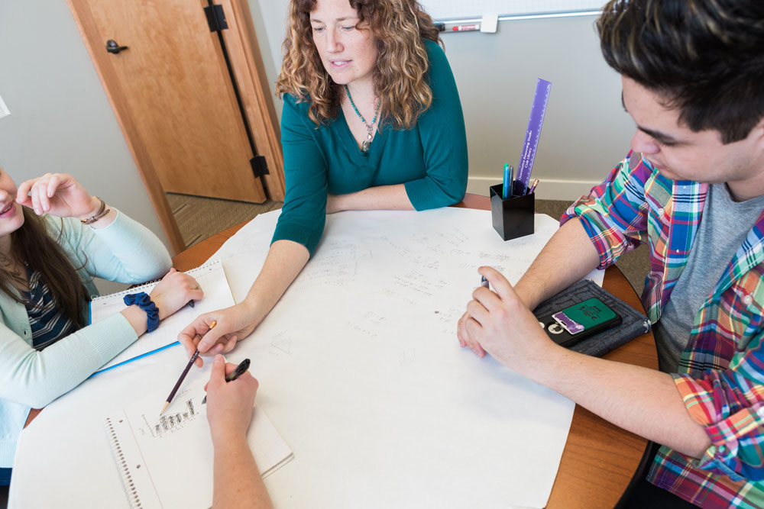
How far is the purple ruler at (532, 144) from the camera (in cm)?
105.6
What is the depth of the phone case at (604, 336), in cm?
84.8
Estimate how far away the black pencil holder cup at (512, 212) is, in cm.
110.1
